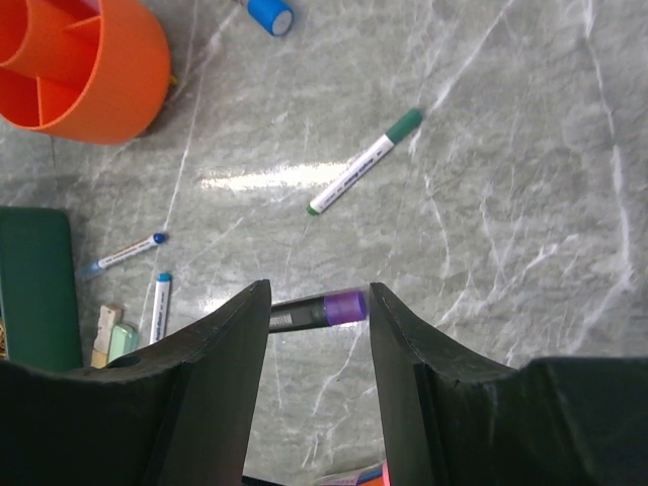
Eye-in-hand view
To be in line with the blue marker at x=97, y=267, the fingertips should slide 0.257 meters left.
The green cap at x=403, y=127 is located 0.208 meters from the end effector's fingertips.
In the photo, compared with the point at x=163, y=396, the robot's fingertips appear higher.
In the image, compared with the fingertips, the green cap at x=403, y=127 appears higher.
